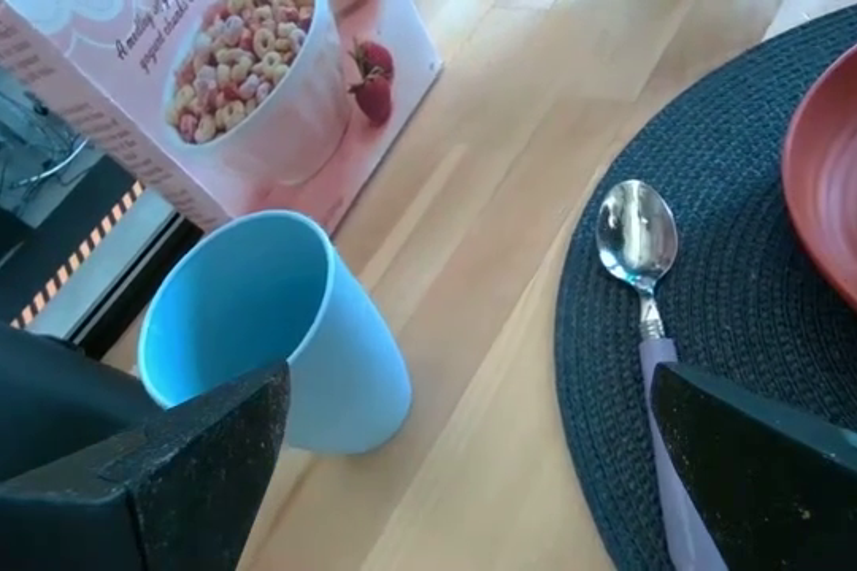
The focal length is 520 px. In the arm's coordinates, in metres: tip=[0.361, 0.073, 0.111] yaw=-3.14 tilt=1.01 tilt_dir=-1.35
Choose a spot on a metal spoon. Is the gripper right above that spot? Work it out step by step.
Metal spoon: at (638, 245)
Spot straight below the gripper: (547, 505)
Error right in the picture ≈ 0.057 m
Error up in the picture ≈ 0.101 m
Picture right, in the arm's axes = (cos(yaw), sin(yaw)) = (cos(-3.14), sin(-3.14)) = (-1.000, -0.002)
Picture up, in the arm's axes = (-sin(yaw), cos(yaw)) = (0.002, -1.000)
Move = error right · picture right + error up · picture up = 0.057 · (-1.000, -0.002) + 0.101 · (0.002, -1.000) = (-0.057, -0.101) m
Target = tip + move = (0.361, 0.073) + (-0.057, -0.101) = (0.304, -0.028) m
Distance to move = √((-0.057)² + (-0.101)²) = 0.116 m
Lined up (within 0.02 m)? 0.116 ≥ 0.02, so no
